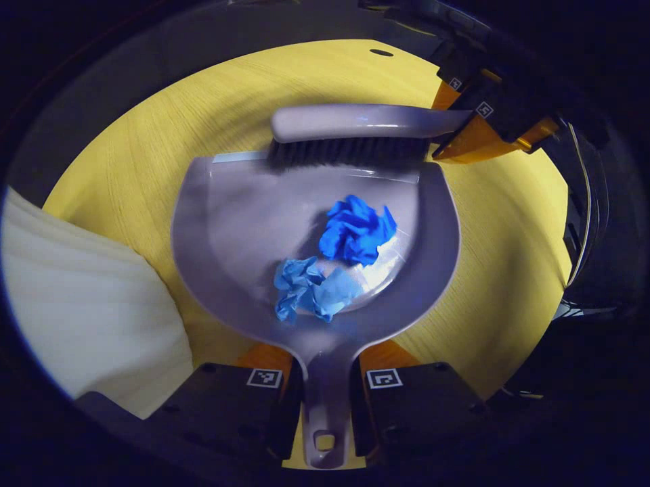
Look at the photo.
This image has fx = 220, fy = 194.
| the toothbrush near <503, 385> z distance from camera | not in this picture |
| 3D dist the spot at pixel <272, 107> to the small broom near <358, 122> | 148 mm |
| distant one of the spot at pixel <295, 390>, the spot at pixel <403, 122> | the spot at pixel <403, 122> |
